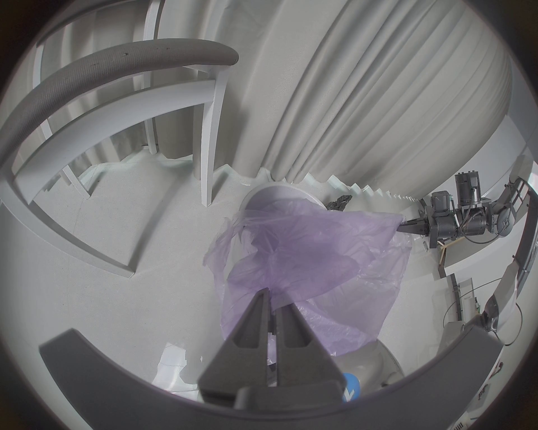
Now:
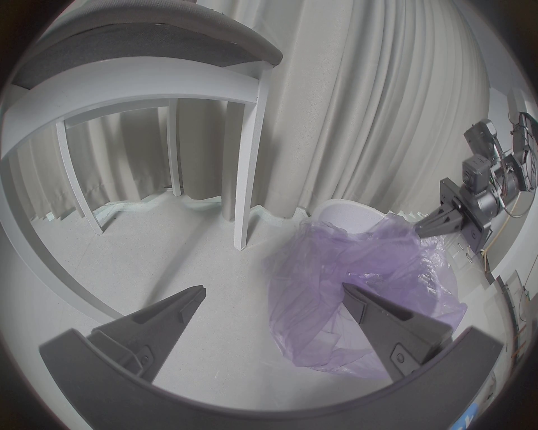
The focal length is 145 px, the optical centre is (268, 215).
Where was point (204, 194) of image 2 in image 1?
[177, 154]
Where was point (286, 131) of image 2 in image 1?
[254, 104]
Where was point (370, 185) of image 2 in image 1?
[336, 159]
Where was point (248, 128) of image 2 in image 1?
[207, 118]
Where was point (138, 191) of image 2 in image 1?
[118, 153]
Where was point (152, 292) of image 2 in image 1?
[138, 242]
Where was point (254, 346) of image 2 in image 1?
[212, 278]
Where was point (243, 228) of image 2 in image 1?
[208, 189]
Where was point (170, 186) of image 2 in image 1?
[146, 144]
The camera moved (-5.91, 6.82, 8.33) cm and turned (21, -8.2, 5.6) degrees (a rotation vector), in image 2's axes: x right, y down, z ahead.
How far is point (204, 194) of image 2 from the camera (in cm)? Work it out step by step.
Same point in image 1: (177, 154)
Lens distortion: too large to triangulate
Depth ≈ 50.4 cm
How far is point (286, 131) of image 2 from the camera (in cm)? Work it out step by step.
Same point in image 1: (254, 104)
Lens distortion: too large to triangulate
Depth ≈ 39.1 cm
